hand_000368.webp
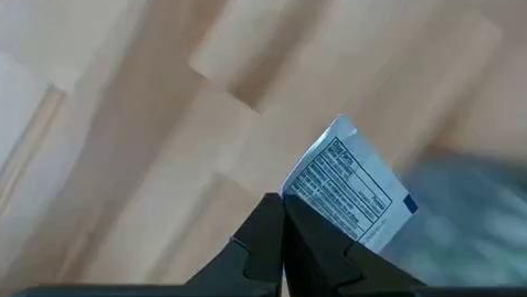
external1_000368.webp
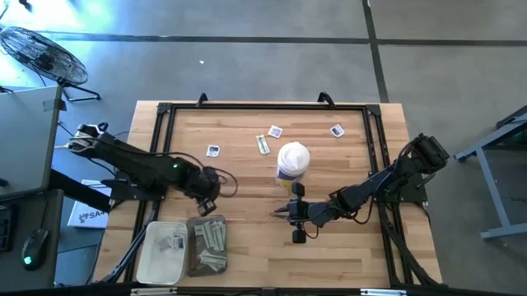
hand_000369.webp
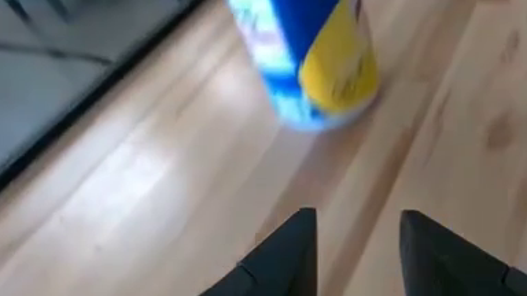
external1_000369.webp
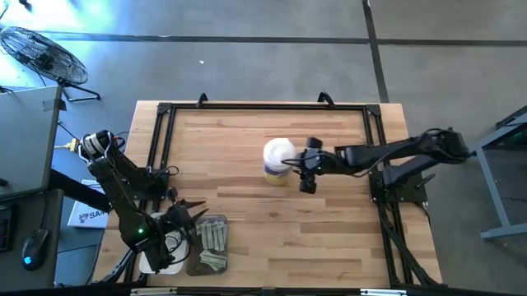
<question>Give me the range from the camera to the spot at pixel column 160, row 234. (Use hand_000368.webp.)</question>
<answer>9.0 in</answer>
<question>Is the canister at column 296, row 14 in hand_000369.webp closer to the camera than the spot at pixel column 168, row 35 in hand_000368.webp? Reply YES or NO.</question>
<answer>NO</answer>
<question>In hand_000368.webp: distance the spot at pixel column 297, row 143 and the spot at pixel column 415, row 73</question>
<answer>3.4 in</answer>
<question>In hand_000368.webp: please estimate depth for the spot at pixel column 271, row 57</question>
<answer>8.5 in</answer>
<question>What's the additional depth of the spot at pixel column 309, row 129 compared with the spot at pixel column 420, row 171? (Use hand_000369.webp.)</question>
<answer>3.0 in</answer>
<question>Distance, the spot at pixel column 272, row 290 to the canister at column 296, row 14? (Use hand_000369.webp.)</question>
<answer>12.0 in</answer>
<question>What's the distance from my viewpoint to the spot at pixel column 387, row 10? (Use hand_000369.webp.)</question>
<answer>21.9 in</answer>
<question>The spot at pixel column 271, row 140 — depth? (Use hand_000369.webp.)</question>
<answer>17.9 in</answer>
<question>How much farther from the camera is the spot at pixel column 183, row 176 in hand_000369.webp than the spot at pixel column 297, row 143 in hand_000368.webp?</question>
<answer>9.2 in</answer>
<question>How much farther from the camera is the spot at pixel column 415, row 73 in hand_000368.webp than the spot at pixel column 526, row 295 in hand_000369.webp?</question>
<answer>6.5 in</answer>
